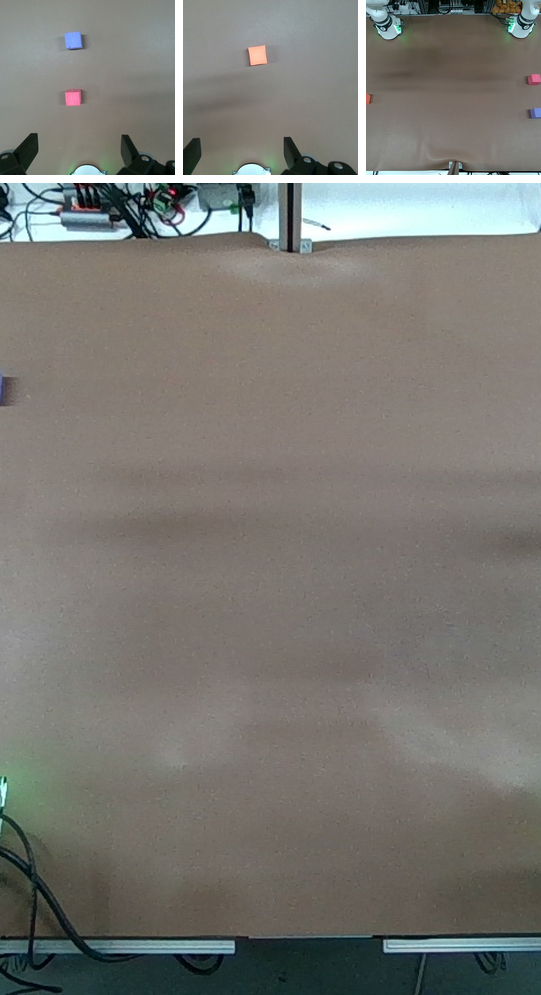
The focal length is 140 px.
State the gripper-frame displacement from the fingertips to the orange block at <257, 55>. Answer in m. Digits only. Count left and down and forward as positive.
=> -0.035, -0.138, 0.368
